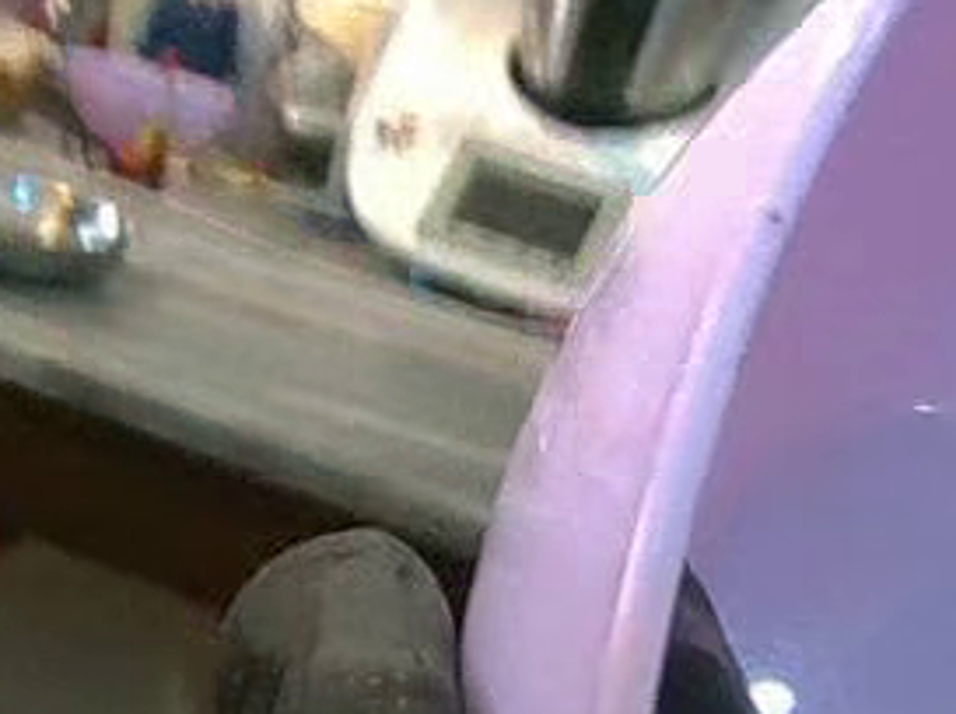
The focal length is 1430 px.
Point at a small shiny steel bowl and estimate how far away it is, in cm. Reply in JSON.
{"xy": [68, 236], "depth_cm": 73.1}
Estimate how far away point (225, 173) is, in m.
1.142
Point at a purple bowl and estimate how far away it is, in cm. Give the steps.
Location: (117, 92)
Endpoints: (67, 92), (232, 120)
Size in pixels = √((232 - 67)² + (120 - 92)²) = 167 px
Physical size ≈ 13.1 cm
Depth = focal length · physical size / size in pixels = 1430 · 13.1 / 167 = 112.2 cm
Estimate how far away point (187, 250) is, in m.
0.875
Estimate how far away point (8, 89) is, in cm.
108.1
